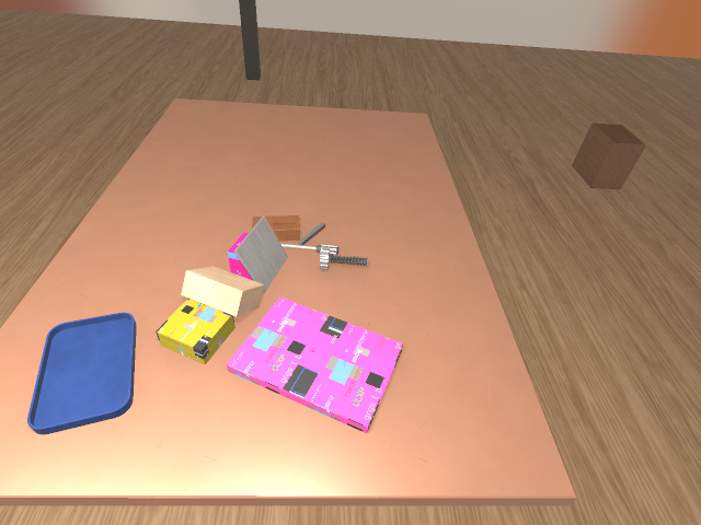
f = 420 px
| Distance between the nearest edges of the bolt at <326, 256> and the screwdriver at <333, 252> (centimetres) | 1.4 |
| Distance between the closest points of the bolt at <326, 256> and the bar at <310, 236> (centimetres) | 5.8 |
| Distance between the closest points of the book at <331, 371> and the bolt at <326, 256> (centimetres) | 9.7 |
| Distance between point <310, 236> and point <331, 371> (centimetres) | 34.0 |
